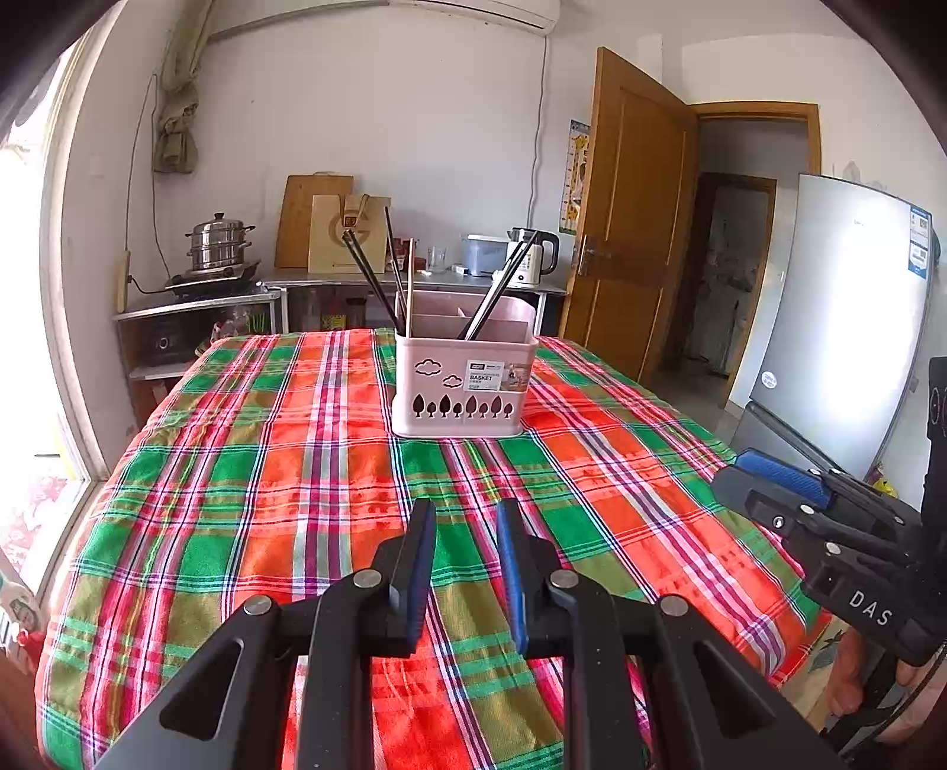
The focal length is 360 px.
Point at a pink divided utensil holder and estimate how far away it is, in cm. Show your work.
Pixel: (455, 388)
Endpoints: (396, 363), (530, 370)
Apparent span = √((530 − 396)² + (370 − 363)²) = 134 px
Actual span ≈ 13.8 cm
Distance = focal length × actual span ÷ apparent span = 360 × 13.8 ÷ 134 = 37.1 cm
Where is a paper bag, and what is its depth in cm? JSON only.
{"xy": [333, 212], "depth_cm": 114.7}
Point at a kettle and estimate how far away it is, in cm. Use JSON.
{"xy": [550, 238], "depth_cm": 129.6}
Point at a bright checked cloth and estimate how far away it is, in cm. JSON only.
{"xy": [267, 477], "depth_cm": 29.1}
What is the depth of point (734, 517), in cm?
30.4
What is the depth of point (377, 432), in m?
0.373
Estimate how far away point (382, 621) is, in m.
0.070
